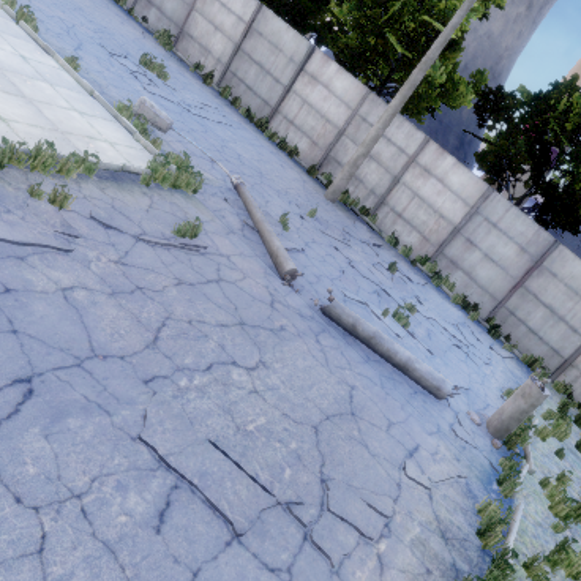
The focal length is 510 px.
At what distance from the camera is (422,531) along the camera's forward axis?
6267 millimetres

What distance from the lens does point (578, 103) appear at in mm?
18770

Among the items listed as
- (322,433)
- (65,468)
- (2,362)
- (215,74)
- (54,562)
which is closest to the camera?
(54,562)

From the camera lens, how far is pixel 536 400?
30.3ft

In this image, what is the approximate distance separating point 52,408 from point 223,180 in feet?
28.5

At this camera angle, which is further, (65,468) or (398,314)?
(398,314)

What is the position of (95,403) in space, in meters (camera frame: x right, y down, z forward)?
(-1.82, 1.09, 5.22)

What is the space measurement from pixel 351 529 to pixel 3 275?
467 cm

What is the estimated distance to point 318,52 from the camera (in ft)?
63.4

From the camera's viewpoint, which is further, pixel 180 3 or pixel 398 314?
pixel 180 3

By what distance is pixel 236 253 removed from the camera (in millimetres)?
9799

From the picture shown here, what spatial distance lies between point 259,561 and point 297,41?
19.1 metres

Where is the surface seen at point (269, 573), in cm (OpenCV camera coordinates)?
(-16, 258, 467)

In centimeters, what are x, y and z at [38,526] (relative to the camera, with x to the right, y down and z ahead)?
(-179, 173, 404)

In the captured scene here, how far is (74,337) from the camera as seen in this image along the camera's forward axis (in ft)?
19.0

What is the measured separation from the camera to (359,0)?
18.3m

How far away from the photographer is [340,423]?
7.18m

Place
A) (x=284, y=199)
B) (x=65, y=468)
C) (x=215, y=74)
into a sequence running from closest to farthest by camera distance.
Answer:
(x=65, y=468) < (x=284, y=199) < (x=215, y=74)

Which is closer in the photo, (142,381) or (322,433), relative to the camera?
(142,381)

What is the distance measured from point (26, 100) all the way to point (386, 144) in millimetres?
11878

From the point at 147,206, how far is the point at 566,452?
430 inches

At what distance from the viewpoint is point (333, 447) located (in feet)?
21.9

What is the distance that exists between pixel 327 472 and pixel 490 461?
422 cm
